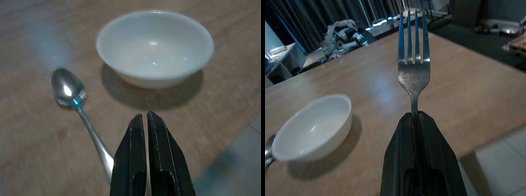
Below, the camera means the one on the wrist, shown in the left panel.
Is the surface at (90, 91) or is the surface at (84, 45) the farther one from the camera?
the surface at (84, 45)
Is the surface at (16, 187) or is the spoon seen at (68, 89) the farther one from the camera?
the spoon seen at (68, 89)
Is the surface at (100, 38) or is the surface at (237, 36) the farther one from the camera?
the surface at (237, 36)
